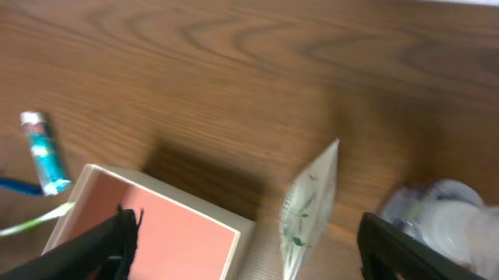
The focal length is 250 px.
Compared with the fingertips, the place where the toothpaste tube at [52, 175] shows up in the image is higher.
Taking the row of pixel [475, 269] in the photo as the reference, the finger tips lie above it.
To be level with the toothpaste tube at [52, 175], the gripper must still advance 25.6cm.
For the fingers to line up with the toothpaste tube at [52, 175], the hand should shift 30.3cm to the left.
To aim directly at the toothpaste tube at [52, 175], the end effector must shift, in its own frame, down.
